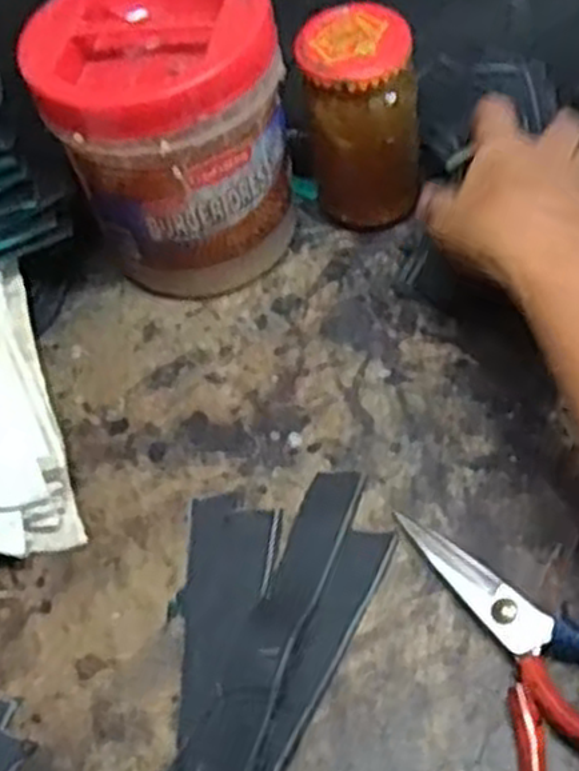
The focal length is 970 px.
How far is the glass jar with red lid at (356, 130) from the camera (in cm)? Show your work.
Edge pixels: (350, 3), (369, 231)
Actual size ≈ 12.6 cm
Apparent size = √((369 − 350)² + (231 − 3)²) = 229 px
Distance = focal length × actual size / apparent size = 970 × 12.6 / 229 = 53.4 cm
